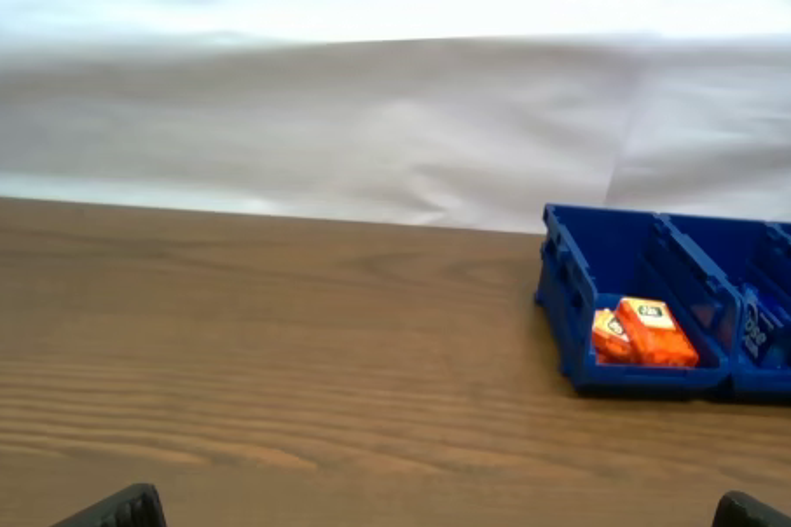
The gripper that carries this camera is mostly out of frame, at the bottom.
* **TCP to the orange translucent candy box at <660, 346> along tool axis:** 26.8 centimeters.
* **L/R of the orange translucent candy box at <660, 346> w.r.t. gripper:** Right.
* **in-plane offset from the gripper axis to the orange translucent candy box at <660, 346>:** 14.0 centimeters to the right, 11.3 centimeters down.
